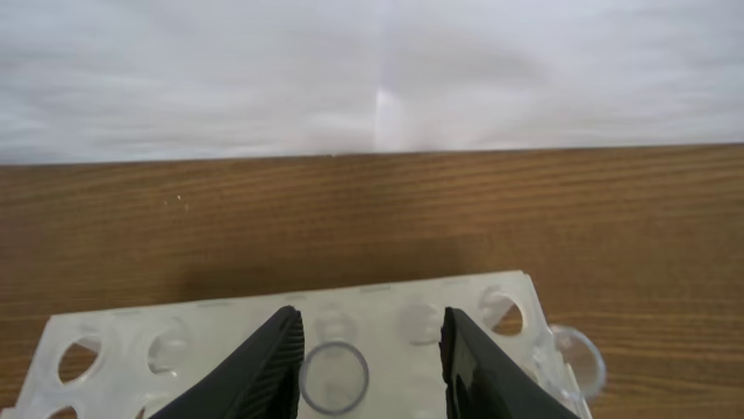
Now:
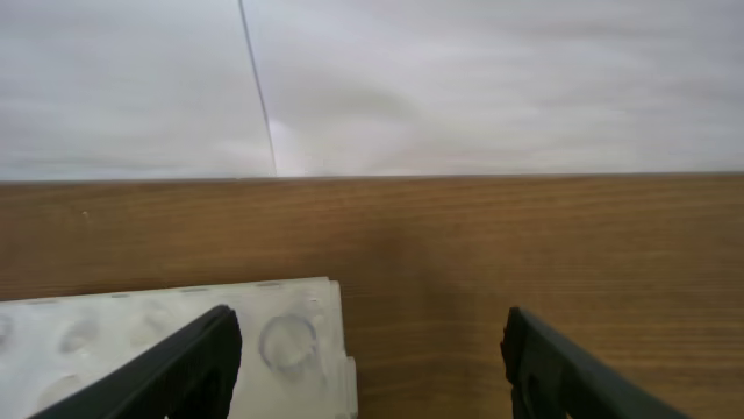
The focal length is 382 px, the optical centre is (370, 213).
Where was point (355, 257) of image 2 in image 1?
[477, 243]
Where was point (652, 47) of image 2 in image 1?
out of view
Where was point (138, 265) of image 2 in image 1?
[247, 255]
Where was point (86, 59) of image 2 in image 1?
[190, 26]
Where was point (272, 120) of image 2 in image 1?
[385, 91]
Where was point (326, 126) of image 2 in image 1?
[443, 96]
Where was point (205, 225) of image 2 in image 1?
[309, 208]
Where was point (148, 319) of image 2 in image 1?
[338, 339]
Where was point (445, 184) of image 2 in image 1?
[560, 158]
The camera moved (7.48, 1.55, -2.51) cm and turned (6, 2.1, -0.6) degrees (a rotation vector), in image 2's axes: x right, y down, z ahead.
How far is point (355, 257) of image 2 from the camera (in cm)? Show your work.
Same point in image 1: (477, 243)
Lens distortion: small
Without the rotation = (477, 243) rotated by (-6, -2.1, 0.6) degrees = (463, 284)
Shift in x = 463 - 355 = 108 px
Pixels from centre = 463 - 370 = 93 px
Depth = (focal length * move right - pixels from centre * move ahead) / shift = (382 * 7.48 - 93 * (-2.51)) / 108 = (2857.36 - (-233.43)) / 108 = 3090.79 / 108 = 28.6 cm
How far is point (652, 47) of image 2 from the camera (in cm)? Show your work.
Same point in image 1: out of view, so can't triangulate
Estimated depth: about 25.7 cm
